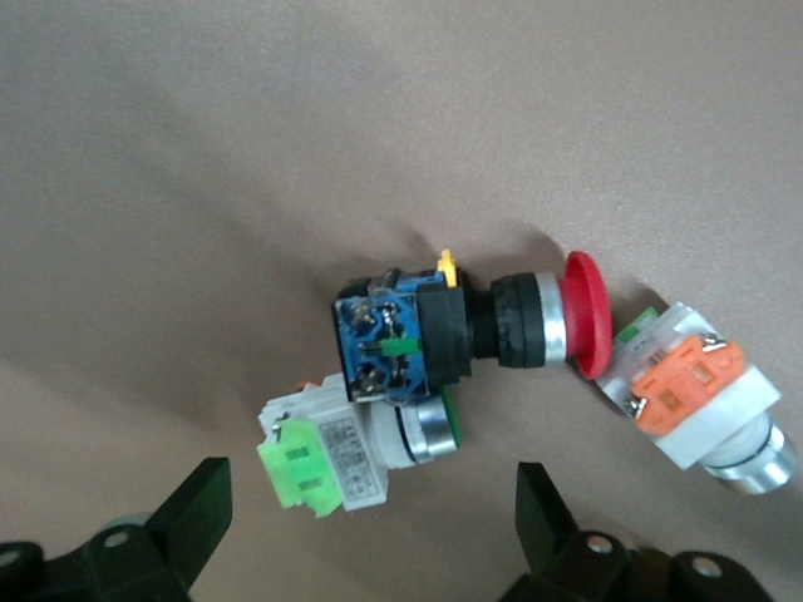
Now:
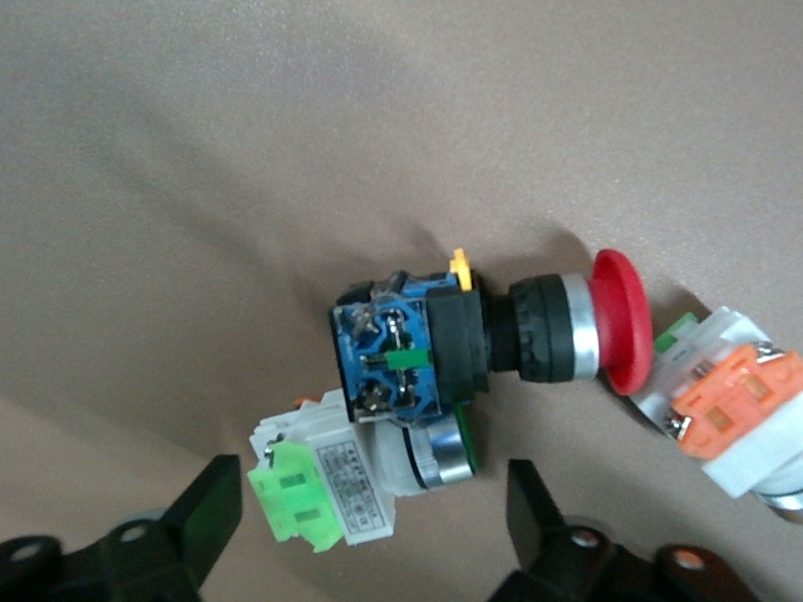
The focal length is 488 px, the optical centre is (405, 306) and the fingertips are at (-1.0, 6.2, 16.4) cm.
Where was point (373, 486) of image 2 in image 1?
[369, 459]
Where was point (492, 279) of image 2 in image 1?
[476, 275]
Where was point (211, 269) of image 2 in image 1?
[223, 264]
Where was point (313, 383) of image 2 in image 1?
[315, 366]
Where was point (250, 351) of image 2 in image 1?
[258, 338]
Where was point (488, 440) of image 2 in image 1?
[471, 419]
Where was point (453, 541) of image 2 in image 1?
[440, 510]
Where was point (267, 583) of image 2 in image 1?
[273, 546]
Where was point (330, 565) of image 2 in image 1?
[330, 529]
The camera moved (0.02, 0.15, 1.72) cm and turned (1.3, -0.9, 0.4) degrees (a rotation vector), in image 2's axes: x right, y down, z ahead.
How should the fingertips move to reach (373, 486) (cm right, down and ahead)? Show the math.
Match in image 1: (369, 459)
Lens distortion: small
Corrected for the turn = (369, 459) rotated by (-1.3, 0.9, -0.4) degrees = (378, 471)
Disparity in y = 471 - 486 = -15 px
Pixels from centre = 471 - 306 = 165 px
Depth = (focal length * move down - pixels from centre * move ahead) / disparity = (488 * 0.15 - 165 * 1.72) / (-15) = (73.2 - 283.8) / (-15) = -210.6 / (-15) = 14.0 cm
Right of the camera = (x - centre x) * depth / focal length = (373 - 405) * 14.0 / 488 = -0.9 cm
Down from the camera = (y - centre y) * depth / focal length = (486 - 306) * 14.0 / 488 = 5.2 cm
From the fingertips = (right, down, depth) - fingertips = (-0.9, 5.2, 14.0) - (-1.0, 6.2, 16.4) = (0.1, -1.0, -2.4) cm
Between the fingers? maybe
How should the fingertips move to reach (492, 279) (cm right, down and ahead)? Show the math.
Match in image 1: (476, 275)
Lens distortion: small
Corrected for the turn = (476, 275) rotated by (-1.3, 0.9, -0.4) degrees = (484, 286)
Disparity in x = 484 - 492 = -8 px, too small to triangulate
Depth by eye ~ 14.5 cm
Right of the camera = (x - centre x) * depth / focal length = (492 - 405) * 14.5 / 488 = 2.6 cm
Down from the camera = (y - centre y) * depth / focal length = (279 - 306) * 14.5 / 488 = -0.8 cm
From the fingertips = (right, down, depth) - fingertips = (2.6, -0.8, 14.5) - (-1.0, 6.2, 16.4) = (3.6, -7.0, -1.9) cm
Between the fingers? no
